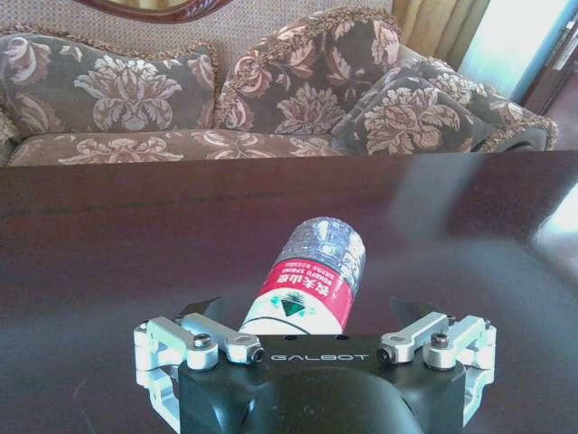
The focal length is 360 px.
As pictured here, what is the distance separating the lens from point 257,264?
0.310 metres

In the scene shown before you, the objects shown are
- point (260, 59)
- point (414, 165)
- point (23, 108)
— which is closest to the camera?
point (414, 165)

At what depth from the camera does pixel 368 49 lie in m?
1.359

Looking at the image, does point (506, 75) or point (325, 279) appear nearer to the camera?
point (325, 279)

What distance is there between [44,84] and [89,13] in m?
0.344

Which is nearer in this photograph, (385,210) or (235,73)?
(385,210)

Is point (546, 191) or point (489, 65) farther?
point (489, 65)

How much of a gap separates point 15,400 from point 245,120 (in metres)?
1.215

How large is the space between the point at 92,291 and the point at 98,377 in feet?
0.219

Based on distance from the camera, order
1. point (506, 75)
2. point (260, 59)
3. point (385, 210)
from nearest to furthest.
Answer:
point (385, 210) → point (260, 59) → point (506, 75)

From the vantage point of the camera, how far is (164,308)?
26.2 centimetres

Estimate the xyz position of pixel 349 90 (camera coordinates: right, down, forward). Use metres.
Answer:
(0.237, -0.519, 1.412)

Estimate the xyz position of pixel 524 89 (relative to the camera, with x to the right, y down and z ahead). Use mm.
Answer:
(1203, -680, 1813)

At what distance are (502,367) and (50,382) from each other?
317 mm

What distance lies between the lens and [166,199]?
352mm

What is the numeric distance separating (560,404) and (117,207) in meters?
0.398

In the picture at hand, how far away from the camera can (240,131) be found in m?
1.328

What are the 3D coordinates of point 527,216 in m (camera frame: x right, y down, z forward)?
(0.312, -0.006, 0.463)

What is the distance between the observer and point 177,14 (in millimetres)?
1320

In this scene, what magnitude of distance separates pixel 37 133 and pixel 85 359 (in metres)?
1.127

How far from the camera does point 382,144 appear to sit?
117.4cm

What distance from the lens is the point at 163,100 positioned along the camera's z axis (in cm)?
120.4

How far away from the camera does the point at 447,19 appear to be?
2.363 meters
